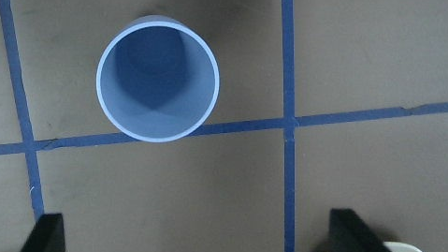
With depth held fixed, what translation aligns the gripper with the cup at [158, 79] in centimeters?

1.6cm left, then 2.0cm up

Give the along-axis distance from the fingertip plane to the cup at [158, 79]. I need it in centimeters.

22.3cm

